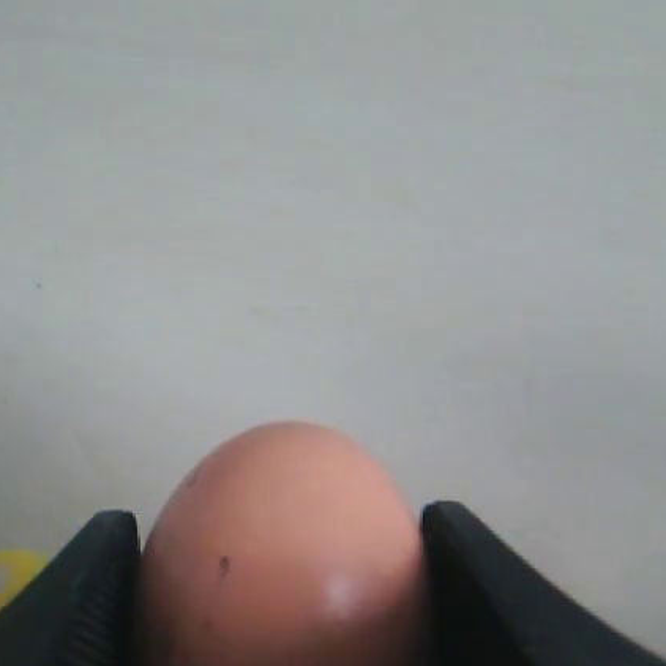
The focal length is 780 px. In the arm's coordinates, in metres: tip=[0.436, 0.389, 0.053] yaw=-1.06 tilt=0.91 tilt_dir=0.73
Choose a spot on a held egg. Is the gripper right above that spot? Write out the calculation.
Held egg: at (280, 551)
Where the gripper would land: (277, 566)
Offset right in the picture ≈ 0.006 m
Offset up in the picture ≈ -0.005 m
Picture right, in the arm's axes = (cos(yaw), sin(yaw)) = (cos(-1.06), sin(-1.06)) = (0.489, -0.872)
Picture up, in the arm's axes = (-sin(yaw), cos(yaw)) = (0.872, 0.489)
Move = offset right × picture right + offset up × picture up = 0.006 × (0.489, -0.872) + (-0.005) × (0.872, 0.489) = (-0.001, -0.008) m
Goal = tip + move = (0.436, 0.389) + (-0.001, -0.008) = (0.435, 0.381) m
Length of the move = √((-0.001)² + (-0.008)²) = 0.008 m
Lined up (within 0.02 m)? 0.008 < 0.02, so yes
